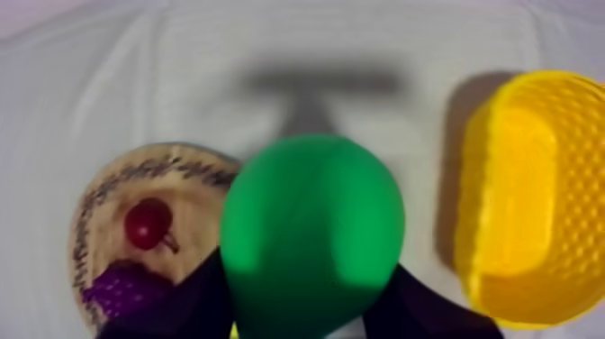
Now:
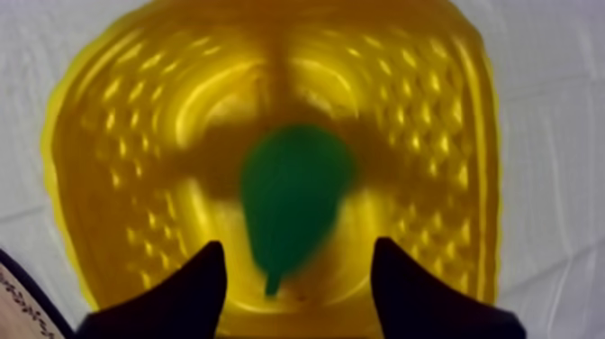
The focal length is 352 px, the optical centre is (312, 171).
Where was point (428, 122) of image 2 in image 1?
[597, 162]
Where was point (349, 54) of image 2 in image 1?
[560, 123]
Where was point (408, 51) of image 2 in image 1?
[594, 126]
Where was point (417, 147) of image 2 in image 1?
[588, 176]
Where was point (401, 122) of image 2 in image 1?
[580, 163]
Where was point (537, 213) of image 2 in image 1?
out of view
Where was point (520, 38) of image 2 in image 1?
out of view
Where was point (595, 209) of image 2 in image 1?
out of view
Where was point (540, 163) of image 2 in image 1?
out of view
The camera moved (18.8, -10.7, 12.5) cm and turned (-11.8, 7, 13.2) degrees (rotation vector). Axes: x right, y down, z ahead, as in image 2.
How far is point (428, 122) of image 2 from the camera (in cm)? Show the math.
Match in image 1: (597, 162)
Lens distortion: too large to triangulate
Depth: about 17.3 cm
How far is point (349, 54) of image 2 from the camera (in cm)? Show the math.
Match in image 1: (560, 123)
Lens distortion: too large to triangulate
Depth: about 19.7 cm
